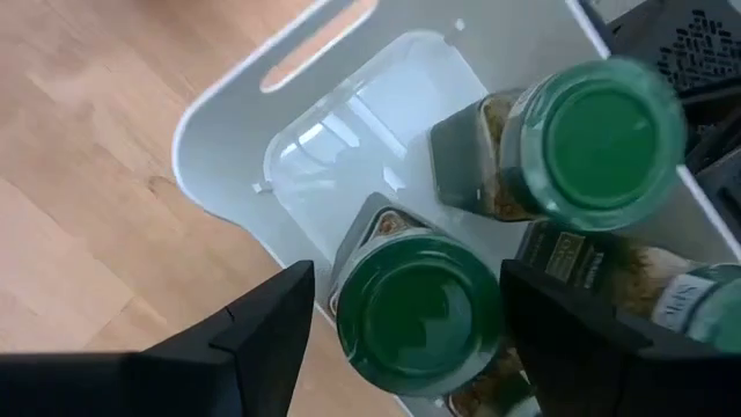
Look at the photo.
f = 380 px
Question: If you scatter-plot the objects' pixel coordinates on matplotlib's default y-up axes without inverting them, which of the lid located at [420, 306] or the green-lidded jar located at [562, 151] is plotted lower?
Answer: the green-lidded jar

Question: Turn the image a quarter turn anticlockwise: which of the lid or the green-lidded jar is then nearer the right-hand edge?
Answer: the lid

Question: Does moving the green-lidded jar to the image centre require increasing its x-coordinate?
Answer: no

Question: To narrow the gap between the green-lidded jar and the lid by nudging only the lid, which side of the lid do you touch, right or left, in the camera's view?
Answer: left

